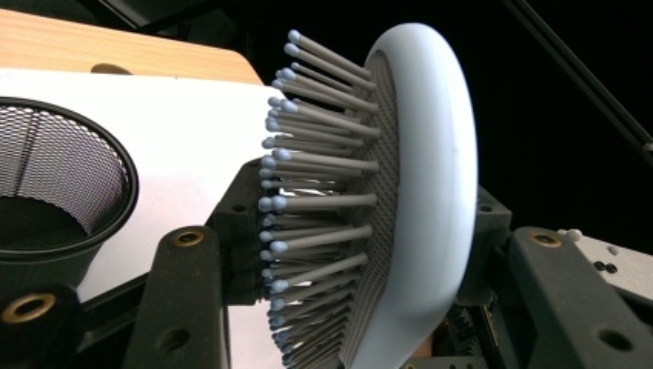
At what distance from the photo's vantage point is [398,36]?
7.8cm

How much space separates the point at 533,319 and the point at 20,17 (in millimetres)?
482

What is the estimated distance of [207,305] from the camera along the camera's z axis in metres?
0.06

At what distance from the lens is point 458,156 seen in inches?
2.48

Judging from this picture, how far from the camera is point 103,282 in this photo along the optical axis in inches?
9.34

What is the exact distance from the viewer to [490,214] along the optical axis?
81 millimetres

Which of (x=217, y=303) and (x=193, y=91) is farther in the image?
(x=193, y=91)

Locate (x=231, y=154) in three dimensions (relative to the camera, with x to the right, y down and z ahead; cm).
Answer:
(-11.2, -3.6, 39.7)

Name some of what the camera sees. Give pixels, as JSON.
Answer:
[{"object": "mesh cup", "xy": [62, 176]}, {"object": "brush bristles", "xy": [308, 191]}]

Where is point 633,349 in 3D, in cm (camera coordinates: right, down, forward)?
(4.3, 2.3, 4.7)

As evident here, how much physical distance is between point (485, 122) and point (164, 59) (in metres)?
0.86

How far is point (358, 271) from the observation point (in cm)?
8.1

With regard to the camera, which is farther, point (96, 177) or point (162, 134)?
point (162, 134)

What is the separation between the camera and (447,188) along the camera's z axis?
63 mm

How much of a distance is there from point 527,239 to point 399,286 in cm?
3.2

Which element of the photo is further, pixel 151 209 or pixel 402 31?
pixel 151 209

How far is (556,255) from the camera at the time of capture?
0.224ft

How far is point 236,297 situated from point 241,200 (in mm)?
24
